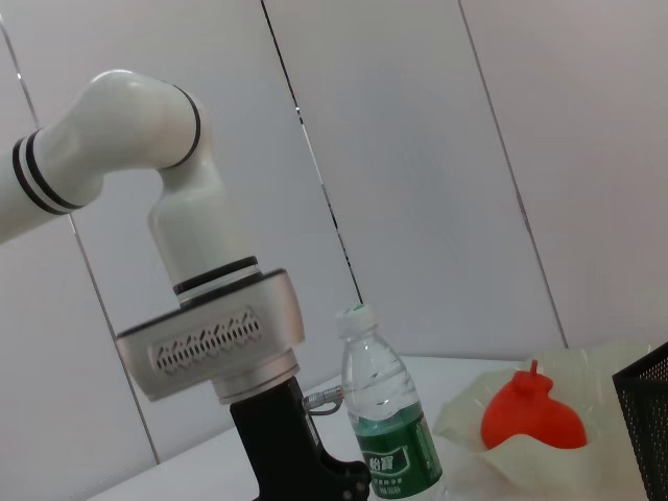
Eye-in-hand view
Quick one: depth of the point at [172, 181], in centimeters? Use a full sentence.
Seen from the camera, the point at [172, 181] lies at a depth of 41.0 cm.
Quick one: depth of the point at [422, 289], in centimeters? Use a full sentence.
Seen from the camera, the point at [422, 289] lies at a depth of 96.4 cm.
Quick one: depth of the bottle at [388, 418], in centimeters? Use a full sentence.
Seen from the camera, the bottle at [388, 418] lies at a depth of 49.8 cm.
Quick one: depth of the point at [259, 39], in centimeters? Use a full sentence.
Seen from the camera, the point at [259, 39] lies at a depth of 104.2 cm.
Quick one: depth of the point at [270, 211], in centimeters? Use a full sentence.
Seen from the camera, the point at [270, 211] lies at a depth of 103.2 cm.
